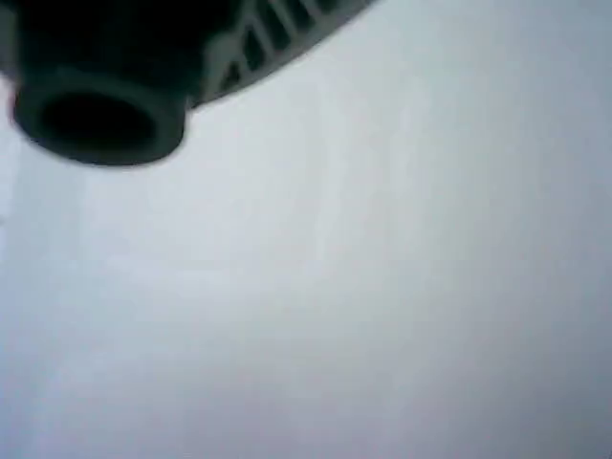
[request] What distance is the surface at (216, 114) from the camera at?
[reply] 0.211 metres
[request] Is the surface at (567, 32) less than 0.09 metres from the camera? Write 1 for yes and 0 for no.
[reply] 0
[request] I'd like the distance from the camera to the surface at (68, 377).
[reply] 0.234 metres
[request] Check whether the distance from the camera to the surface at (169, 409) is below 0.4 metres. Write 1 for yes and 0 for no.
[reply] 1
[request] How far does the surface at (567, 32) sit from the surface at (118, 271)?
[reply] 0.250 metres
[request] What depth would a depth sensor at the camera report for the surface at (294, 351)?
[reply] 0.232 metres
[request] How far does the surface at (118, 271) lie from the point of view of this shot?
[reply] 0.224 metres
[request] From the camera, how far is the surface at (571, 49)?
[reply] 0.206 metres
